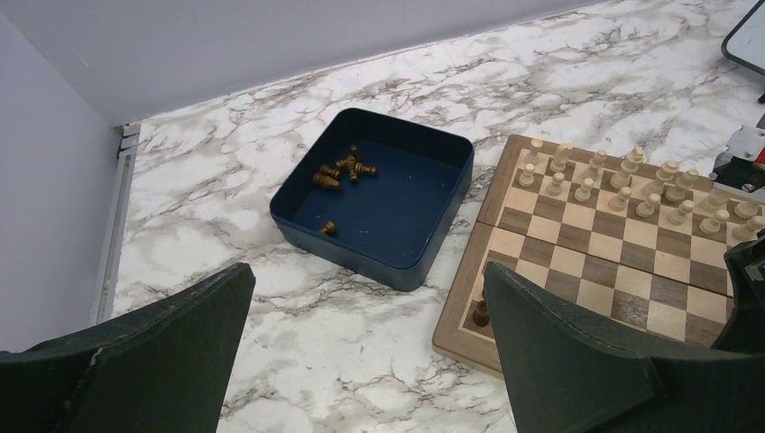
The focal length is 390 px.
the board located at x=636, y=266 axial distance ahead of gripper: 5.1 inches
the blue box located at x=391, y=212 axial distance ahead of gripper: 9.2 inches
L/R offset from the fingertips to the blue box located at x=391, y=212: right: 0.6 inches
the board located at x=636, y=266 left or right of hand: right
